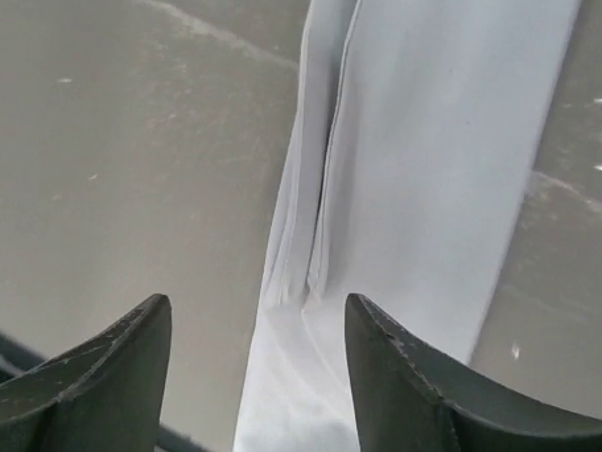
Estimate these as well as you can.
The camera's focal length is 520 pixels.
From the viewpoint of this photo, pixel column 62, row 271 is 23.5 cm away.
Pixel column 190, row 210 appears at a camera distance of 20.7 cm.
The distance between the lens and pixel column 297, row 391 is 22.3 cm.
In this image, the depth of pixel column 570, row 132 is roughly 16.4 cm.
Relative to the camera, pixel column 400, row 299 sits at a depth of 19.7 cm.
